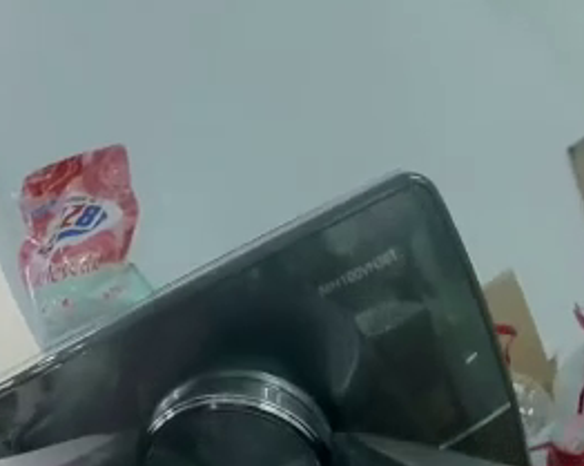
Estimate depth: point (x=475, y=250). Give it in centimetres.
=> 98.3 centimetres
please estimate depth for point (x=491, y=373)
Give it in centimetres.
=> 11.9 centimetres
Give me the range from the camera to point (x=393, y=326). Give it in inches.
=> 4.5 inches
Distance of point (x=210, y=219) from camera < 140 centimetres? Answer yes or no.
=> Yes
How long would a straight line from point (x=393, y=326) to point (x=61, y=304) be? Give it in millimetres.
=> 410 millimetres
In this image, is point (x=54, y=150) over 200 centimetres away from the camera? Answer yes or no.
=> No
